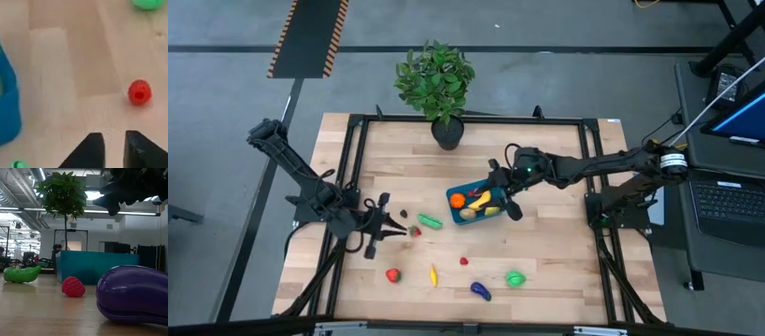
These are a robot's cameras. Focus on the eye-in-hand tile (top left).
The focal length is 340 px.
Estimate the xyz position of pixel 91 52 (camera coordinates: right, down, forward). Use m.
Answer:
(0.009, -0.036, 0.402)

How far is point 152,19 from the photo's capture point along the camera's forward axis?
1.450 feet

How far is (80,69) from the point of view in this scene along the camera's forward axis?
1.252 ft

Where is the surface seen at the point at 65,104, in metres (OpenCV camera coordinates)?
(-0.019, 0.021, 0.346)

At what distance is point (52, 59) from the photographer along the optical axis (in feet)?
1.307

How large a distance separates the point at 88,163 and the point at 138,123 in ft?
0.818

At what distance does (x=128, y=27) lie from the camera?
432mm

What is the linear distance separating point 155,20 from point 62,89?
0.164 m

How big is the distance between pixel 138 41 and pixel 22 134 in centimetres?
18.3

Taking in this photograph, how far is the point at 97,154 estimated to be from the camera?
86 mm

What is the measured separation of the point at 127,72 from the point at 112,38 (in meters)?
0.063

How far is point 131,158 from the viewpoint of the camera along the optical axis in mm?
83

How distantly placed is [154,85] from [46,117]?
117 mm

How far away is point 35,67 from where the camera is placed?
1.277 feet

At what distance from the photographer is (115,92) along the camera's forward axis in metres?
0.353

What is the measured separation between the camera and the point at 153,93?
349mm

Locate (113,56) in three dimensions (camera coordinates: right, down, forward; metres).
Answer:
(0.034, -0.032, 0.395)
